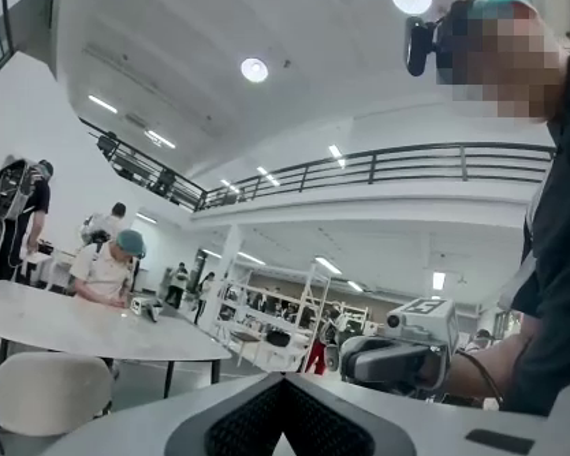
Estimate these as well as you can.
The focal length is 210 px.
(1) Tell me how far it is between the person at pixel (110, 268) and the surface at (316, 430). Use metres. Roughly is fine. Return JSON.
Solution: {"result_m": 1.66}
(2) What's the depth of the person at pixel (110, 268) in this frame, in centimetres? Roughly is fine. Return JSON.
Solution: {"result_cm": 116}
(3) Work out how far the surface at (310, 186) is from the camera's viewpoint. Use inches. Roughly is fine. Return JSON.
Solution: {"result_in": 143}
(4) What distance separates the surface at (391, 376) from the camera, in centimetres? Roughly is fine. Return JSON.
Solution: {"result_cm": 16}
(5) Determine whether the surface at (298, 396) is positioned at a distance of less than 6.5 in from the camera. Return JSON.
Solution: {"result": true}
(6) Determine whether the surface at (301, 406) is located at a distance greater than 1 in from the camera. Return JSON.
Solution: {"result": true}
